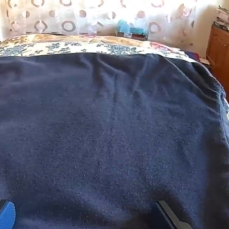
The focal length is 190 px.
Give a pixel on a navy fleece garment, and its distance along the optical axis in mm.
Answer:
[84,132], 128 mm

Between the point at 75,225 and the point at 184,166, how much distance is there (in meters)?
0.075

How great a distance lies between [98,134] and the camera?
0.128 meters

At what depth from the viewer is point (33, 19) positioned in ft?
6.215

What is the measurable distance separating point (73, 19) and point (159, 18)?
0.903m

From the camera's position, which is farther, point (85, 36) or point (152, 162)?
point (85, 36)

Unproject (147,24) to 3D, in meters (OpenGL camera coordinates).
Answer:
(0.377, 0.957, -1.878)

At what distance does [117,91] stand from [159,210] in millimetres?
109

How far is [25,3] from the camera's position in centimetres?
177.1

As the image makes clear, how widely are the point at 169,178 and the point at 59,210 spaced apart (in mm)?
66

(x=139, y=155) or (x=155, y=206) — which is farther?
(x=139, y=155)

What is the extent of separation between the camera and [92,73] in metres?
0.187

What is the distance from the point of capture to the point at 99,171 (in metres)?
0.107

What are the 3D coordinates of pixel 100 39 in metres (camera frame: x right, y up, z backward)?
(-0.083, 0.526, -1.271)

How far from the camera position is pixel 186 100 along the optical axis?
0.558 ft

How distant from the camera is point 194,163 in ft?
0.384

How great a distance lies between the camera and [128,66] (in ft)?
0.658

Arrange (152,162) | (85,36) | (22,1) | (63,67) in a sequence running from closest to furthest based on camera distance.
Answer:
(152,162)
(63,67)
(85,36)
(22,1)
